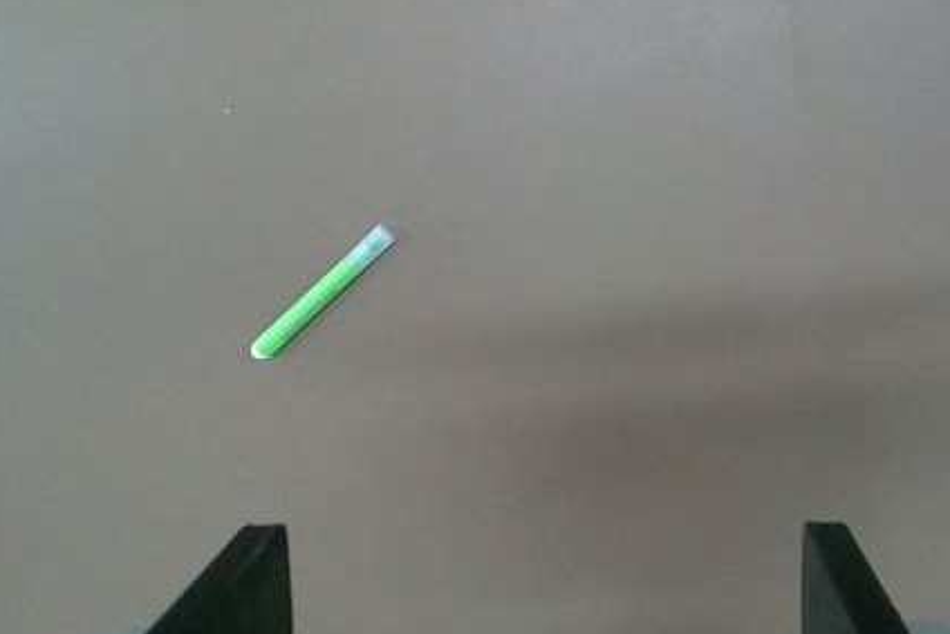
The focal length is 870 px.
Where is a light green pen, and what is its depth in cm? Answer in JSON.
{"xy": [350, 269], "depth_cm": 60.1}
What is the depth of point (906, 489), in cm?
58.6
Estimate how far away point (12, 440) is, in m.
0.650
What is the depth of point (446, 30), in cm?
58.4
